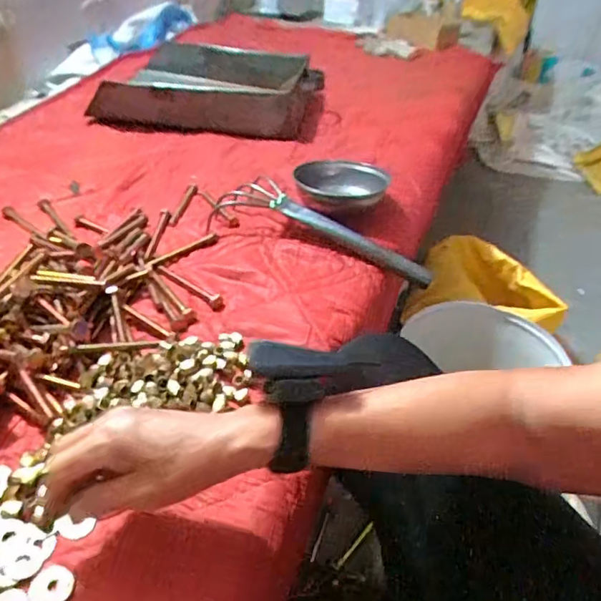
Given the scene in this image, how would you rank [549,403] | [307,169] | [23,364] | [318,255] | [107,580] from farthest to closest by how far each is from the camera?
[307,169], [318,255], [23,364], [107,580], [549,403]

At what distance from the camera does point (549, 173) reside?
7.677 ft

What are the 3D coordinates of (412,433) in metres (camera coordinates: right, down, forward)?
(0.077, 0.092, 0.372)

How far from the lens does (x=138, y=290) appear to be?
625 mm

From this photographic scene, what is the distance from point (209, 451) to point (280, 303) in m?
0.29

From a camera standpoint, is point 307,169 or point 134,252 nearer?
point 134,252

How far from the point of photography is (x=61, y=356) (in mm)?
511

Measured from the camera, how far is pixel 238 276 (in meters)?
0.65

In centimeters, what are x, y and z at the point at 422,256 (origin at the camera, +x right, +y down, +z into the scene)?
(25.9, -9.3, 114.4)

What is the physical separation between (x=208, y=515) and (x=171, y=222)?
433 millimetres

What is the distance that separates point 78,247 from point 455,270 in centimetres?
82.8

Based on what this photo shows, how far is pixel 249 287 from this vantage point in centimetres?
63.7

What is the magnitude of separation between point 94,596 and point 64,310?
269 mm

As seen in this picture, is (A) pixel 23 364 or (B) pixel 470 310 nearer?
(A) pixel 23 364

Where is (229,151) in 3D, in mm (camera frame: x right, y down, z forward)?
(-132, -276, 998)

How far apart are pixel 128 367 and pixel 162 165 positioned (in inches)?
19.12

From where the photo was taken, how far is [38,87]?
3.617ft

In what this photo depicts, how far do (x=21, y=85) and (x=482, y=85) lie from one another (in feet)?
6.99

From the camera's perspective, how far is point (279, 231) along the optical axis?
0.73m

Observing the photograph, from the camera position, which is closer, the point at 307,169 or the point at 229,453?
the point at 229,453

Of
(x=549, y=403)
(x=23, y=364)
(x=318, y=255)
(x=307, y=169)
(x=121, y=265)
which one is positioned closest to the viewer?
(x=549, y=403)

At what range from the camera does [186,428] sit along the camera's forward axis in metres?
0.36

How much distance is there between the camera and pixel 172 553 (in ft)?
1.29
